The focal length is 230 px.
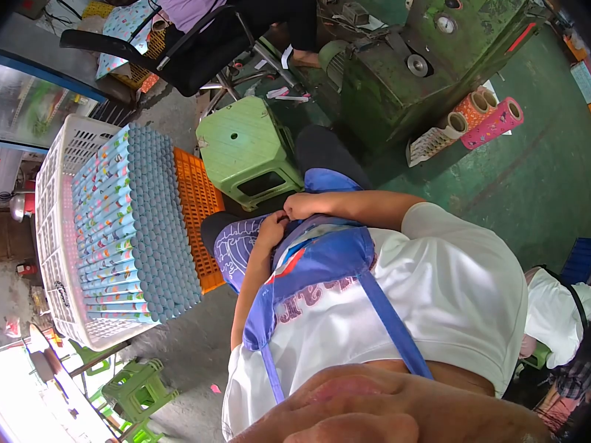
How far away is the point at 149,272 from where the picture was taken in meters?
0.527

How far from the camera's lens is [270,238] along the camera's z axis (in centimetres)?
57.8

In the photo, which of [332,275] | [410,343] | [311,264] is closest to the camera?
[410,343]

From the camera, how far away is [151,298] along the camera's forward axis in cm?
50.0

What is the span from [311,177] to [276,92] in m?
0.884

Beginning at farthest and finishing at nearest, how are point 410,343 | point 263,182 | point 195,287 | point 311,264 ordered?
point 263,182, point 195,287, point 311,264, point 410,343

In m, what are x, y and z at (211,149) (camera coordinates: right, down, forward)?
(-0.295, -0.256, 0.739)

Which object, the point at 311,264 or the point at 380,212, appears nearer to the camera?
the point at 311,264

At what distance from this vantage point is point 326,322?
23.5 cm

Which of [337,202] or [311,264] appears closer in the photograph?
[311,264]

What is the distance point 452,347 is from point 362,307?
0.350ft

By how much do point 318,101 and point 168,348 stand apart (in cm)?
197.4

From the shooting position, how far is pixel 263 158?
28.17 inches

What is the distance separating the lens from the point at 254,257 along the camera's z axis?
21.70 inches

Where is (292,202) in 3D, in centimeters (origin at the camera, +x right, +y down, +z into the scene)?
(-0.9, -5.1, 61.3)

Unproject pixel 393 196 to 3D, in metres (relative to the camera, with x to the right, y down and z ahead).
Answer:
(0.191, -0.048, 0.411)

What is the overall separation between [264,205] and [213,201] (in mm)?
273

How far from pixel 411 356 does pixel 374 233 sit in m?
0.164

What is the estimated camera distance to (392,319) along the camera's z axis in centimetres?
17.7

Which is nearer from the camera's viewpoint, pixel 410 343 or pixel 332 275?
pixel 410 343

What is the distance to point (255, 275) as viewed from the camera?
52.1 cm

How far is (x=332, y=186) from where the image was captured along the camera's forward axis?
22.42 inches

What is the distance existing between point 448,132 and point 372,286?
2.740 feet
